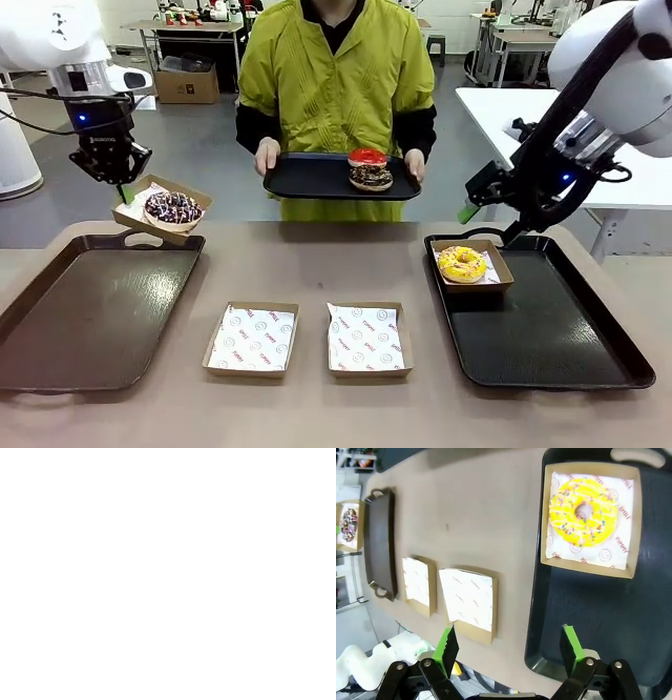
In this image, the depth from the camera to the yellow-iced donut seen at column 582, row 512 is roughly 221 mm.
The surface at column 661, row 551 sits 202 mm from the camera.
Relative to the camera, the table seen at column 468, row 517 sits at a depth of 367 mm.
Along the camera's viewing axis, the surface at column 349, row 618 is 3052 mm out.
